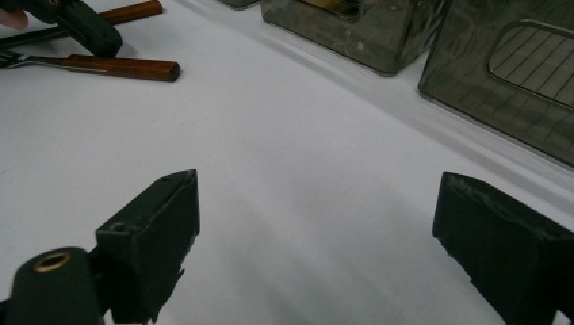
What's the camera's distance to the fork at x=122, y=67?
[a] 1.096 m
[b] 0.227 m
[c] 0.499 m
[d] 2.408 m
[b] 0.227 m
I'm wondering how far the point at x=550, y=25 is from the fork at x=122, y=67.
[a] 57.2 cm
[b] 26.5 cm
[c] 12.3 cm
[b] 26.5 cm
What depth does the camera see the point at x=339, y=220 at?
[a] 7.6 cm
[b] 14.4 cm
[b] 14.4 cm
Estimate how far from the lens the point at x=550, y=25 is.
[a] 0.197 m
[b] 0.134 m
[b] 0.134 m
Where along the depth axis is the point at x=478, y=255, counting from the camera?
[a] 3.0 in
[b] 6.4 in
[a] 3.0 in
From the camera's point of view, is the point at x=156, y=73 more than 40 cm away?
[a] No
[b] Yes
[a] No
